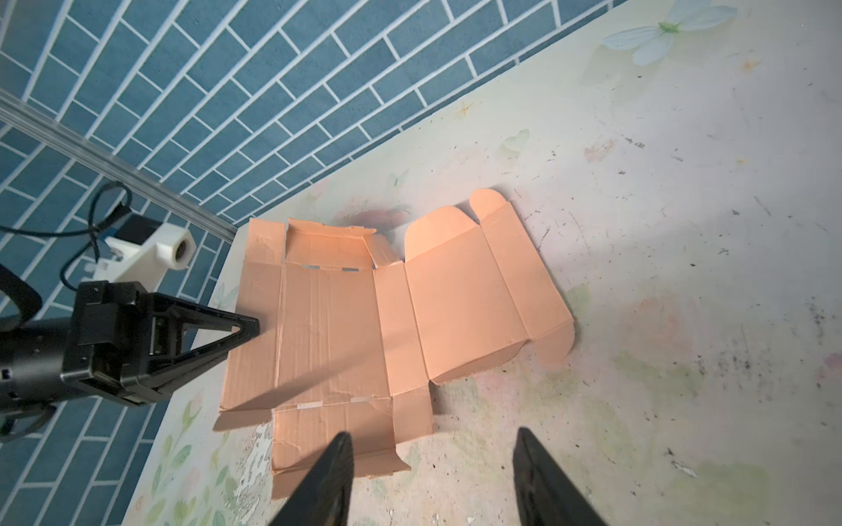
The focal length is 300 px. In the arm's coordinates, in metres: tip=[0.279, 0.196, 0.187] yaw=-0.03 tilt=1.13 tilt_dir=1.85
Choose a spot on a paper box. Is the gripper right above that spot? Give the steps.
Paper box: at (372, 324)
Where the gripper would land: (553, 463)
Error right in the image ~ -0.157 m
Error up in the image ~ 0.128 m
Image right, in the arm's axes = (cos(yaw), sin(yaw)) = (cos(-0.03), sin(-0.03)) = (1.000, -0.030)
Image up, in the arm's axes = (-sin(yaw), cos(yaw)) = (0.030, 1.000)
Move = error right * image right + error up * image up = -0.157 * (1.000, -0.030) + 0.128 * (0.030, 1.000) = (-0.153, 0.133) m
Goal = tip + move = (0.279, 0.196) + (-0.153, 0.133) = (0.126, 0.329) m
Length of the move = sqrt((-0.153)**2 + 0.133**2) = 0.203 m
Lined up (within 0.02 m)? 0.203 >= 0.02, so no
